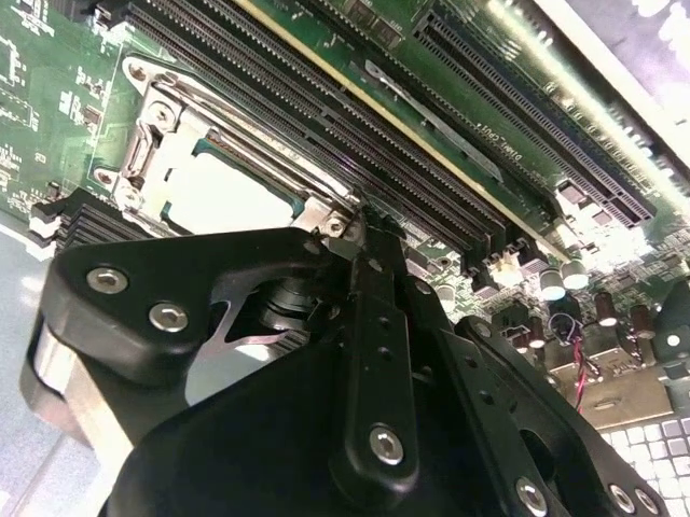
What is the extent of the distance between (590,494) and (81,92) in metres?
0.179

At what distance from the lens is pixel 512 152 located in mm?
130

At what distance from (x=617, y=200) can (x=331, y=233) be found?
93 millimetres

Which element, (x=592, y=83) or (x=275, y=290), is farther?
(x=275, y=290)

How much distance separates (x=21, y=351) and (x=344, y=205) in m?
0.153

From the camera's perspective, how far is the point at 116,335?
0.065 metres

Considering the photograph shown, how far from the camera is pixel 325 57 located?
90 millimetres

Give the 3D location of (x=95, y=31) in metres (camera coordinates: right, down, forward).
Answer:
(-0.074, -0.068, 0.127)

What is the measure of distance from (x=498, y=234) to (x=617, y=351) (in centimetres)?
7.1

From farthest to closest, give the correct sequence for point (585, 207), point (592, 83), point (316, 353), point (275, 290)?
1. point (585, 207)
2. point (275, 290)
3. point (316, 353)
4. point (592, 83)

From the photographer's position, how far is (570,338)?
0.521 feet

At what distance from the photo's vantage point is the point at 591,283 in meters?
0.161

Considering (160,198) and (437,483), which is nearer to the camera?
(437,483)

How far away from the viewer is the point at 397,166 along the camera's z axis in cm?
13.8

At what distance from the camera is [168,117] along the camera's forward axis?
136 mm

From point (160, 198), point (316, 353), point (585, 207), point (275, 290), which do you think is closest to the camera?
point (316, 353)

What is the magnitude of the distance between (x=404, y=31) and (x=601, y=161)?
0.211 ft

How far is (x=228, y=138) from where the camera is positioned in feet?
0.459

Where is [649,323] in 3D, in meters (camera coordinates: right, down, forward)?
(0.115, 0.025, 0.159)

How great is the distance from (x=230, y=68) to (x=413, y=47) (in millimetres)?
53

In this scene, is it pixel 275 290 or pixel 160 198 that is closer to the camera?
pixel 275 290

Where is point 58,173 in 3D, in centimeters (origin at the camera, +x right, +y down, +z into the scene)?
(-11.8, -3.4, 17.5)

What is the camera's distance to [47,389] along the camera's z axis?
0.075 metres
